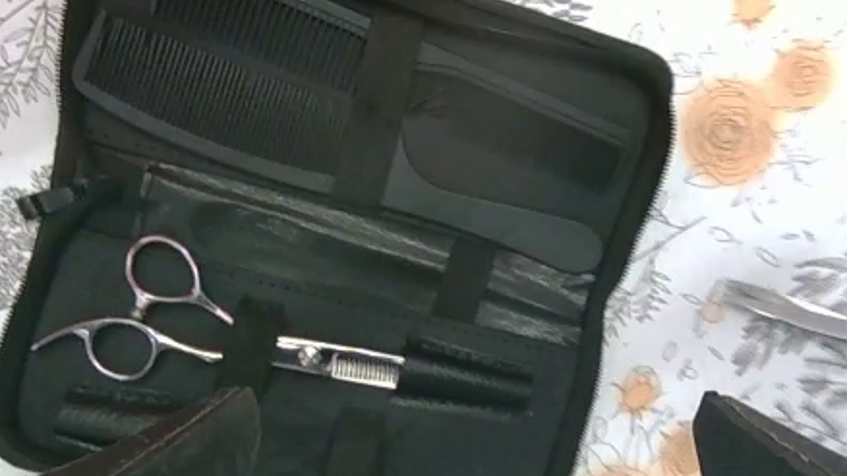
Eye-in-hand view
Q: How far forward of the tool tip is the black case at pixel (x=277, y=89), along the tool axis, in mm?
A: Something like 158 mm.
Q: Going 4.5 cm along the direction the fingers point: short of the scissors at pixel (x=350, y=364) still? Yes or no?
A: yes
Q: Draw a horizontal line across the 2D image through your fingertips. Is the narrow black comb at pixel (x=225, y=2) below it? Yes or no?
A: No.
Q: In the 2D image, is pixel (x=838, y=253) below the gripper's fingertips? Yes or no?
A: No.
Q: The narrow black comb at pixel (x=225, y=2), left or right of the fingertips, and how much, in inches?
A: It comes to 3.6 in left.
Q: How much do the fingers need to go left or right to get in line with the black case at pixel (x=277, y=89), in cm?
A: About 7.5 cm left.
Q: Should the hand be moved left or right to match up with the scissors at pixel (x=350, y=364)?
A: Left!
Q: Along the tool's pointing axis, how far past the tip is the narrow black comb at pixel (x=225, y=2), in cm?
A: Around 17.5 cm to go.
